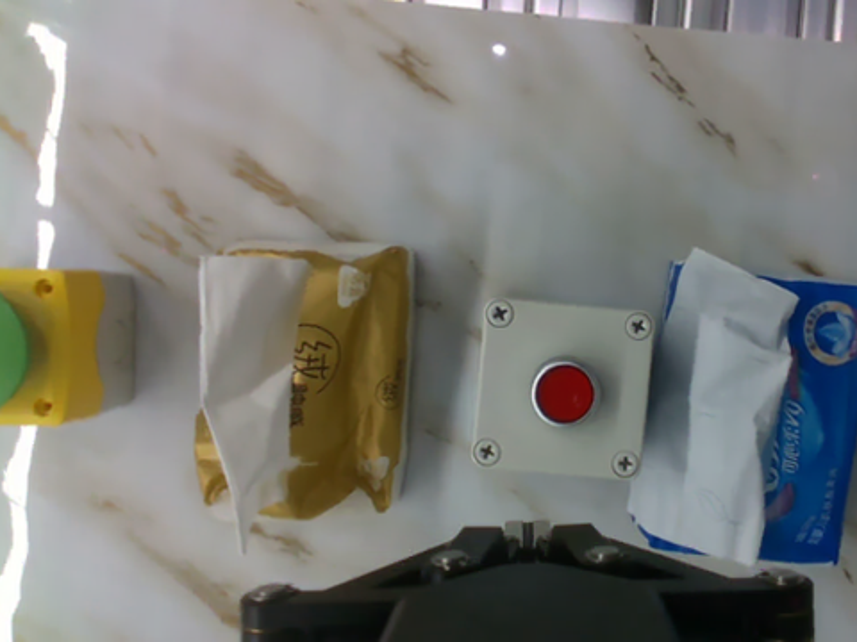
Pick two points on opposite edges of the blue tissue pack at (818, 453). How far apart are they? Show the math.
Actual size ≈ 13.7 cm
Edges: (817, 563), (821, 283)
Apparent size = √((821 - 817)² + (563 - 283)²) = 280 px
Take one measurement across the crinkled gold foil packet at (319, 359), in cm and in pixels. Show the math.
Actual size ≈ 12.2 cm
Edges: (319, 248), (319, 512)
Apparent size = 512 - 248 = 264 px
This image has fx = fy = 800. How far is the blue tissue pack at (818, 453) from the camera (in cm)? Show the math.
Depth = focal length · actual size / apparent size = 800 · 13.7 / 280 = 39.1 cm
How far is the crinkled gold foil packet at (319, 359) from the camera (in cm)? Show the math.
Depth = focal length · actual size / apparent size = 800 · 12.2 / 264 = 37.0 cm
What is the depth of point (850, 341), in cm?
38.3
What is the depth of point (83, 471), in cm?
42.0
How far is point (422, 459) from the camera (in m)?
0.43
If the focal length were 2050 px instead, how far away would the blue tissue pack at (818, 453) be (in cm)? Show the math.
Depth = focal length · actual size / apparent size = 2050 · 13.7 / 280 = 100.3 cm
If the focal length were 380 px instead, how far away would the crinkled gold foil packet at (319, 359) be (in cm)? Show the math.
Depth = focal length · actual size / apparent size = 380 · 12.2 / 264 = 17.6 cm
